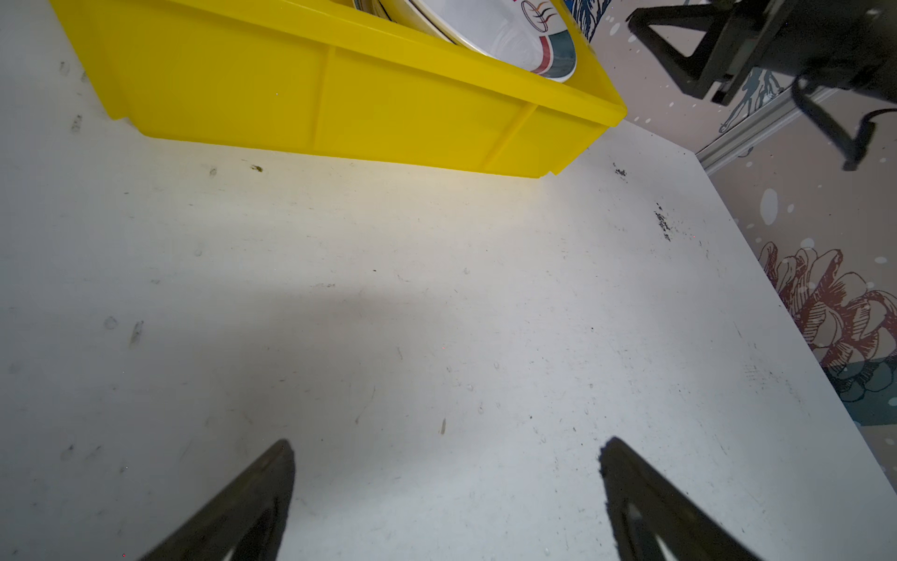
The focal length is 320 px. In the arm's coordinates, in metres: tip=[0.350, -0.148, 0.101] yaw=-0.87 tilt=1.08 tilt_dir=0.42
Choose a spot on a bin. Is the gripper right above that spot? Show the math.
Bin: pixel (306, 76)
Spot straight below the gripper: (366, 467)
Gap right in the picture ≈ -0.071 m
Gap up in the picture ≈ 0.171 m
Picture right, in the arm's axes = (cos(yaw), sin(yaw)) = (cos(-0.87), sin(-0.87)) = (0.645, -0.764)
Picture up, in the arm's axes = (-sin(yaw), cos(yaw)) = (0.764, 0.645)
Move = gap right * picture right + gap up * picture up = -0.071 * (0.645, -0.764) + 0.171 * (0.764, 0.645) = (0.085, 0.165) m
Goal = tip + move = (0.350, -0.148) + (0.085, 0.165) = (0.435, 0.017) m
Length of the move = sqrt(0.085^2 + 0.165^2) = 0.186 m
Lined up (within 0.02 m)? 0.186 >= 0.02, so no
